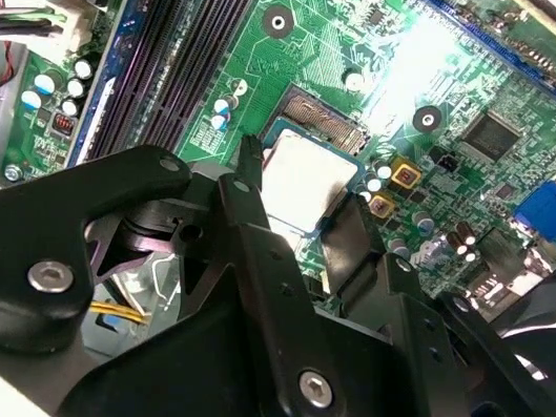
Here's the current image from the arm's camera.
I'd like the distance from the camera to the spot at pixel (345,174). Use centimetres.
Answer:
About 15.1 cm.
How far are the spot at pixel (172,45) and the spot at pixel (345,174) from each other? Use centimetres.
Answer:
Roughly 8.4 cm.
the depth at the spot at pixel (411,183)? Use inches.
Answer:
The depth is 7.4 in.
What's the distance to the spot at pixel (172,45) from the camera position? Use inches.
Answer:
Looks like 6.4 in.
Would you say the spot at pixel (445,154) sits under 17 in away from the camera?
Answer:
yes
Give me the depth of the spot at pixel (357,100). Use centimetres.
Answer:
That's 17.7 cm.
